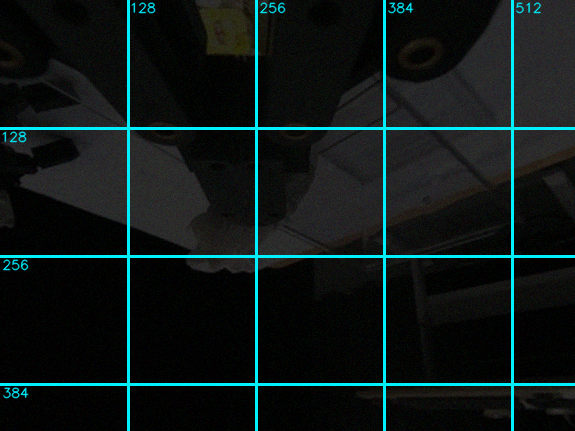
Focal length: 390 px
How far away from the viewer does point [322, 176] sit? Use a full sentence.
Point [322, 176] appears at a camera distance of 15.6 inches.
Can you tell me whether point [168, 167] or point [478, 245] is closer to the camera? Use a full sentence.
In the comparison between point [168, 167] and point [478, 245], the closer to the camera is point [168, 167].
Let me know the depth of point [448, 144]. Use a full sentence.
Seen from the camera, point [448, 144] lies at a depth of 9.1 inches.
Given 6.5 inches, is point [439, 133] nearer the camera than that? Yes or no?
No.
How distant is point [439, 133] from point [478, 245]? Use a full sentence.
Between point [478, 245] and point [439, 133], the distance is 73.8 inches.
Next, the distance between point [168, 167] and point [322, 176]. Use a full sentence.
The actual distance between point [168, 167] and point [322, 176] is close to 7.3 inches.
